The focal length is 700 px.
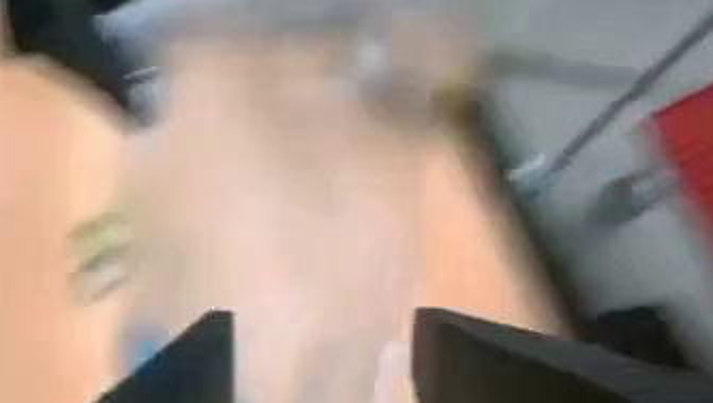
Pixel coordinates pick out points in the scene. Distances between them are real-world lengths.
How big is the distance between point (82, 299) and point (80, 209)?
0.228ft

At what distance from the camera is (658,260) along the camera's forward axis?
1992mm

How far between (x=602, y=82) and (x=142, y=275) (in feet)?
7.65

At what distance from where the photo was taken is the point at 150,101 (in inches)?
8.35

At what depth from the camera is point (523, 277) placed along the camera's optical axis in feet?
2.04

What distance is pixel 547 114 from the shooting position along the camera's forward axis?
2.22 metres

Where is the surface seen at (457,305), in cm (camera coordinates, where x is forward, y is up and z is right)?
(56.6, -8.3, 7.8)

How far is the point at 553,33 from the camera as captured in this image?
2.60m

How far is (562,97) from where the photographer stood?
2.33 metres

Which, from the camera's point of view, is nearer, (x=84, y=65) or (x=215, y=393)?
(x=215, y=393)

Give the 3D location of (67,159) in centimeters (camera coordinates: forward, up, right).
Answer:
(47.5, 3.0, -20.7)

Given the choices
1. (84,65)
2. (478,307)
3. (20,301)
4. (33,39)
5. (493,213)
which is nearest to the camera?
(84,65)

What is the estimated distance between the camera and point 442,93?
0.66m

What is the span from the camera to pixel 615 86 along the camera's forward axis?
8.319 ft

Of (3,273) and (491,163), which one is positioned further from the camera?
(491,163)

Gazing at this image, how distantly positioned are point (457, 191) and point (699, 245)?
0.95 metres

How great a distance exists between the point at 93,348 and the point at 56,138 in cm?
16.6

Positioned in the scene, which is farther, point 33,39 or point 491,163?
point 491,163

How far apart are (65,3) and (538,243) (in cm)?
49.7

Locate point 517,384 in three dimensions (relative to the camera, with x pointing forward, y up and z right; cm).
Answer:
(8.1, -2.1, 1.8)

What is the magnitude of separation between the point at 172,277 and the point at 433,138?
31.7cm

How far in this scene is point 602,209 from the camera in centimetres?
202.5

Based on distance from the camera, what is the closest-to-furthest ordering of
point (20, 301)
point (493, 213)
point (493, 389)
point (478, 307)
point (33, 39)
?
point (493, 389)
point (33, 39)
point (20, 301)
point (478, 307)
point (493, 213)
